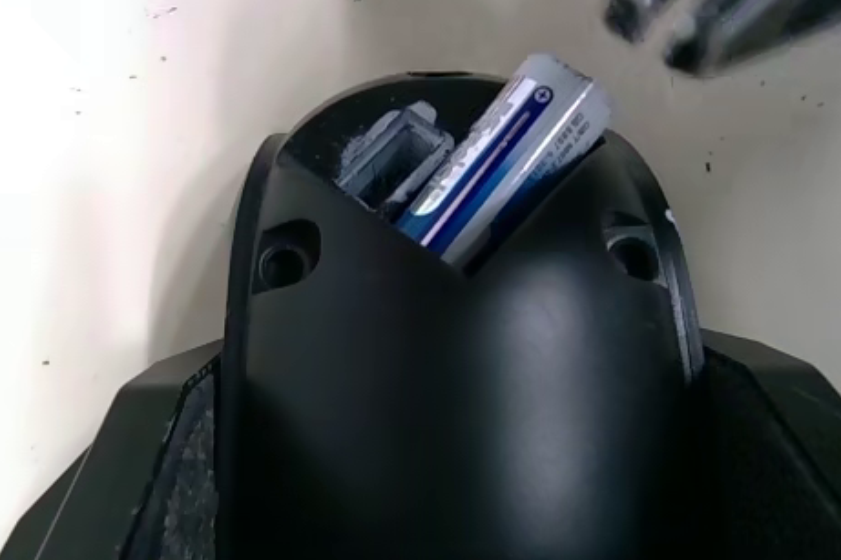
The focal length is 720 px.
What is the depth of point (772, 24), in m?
0.069
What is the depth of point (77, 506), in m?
0.059
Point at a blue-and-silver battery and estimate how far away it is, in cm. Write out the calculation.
Location: (546, 121)
Edges: (469, 133), (544, 193)
Span in the image = √((544 − 469)² + (193 − 133)²) = 96 px
True span ≈ 1.2 cm
Depth = focal length × true span / span in the image = 720 × 1.2 / 96 = 9.0 cm
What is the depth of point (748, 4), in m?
0.068
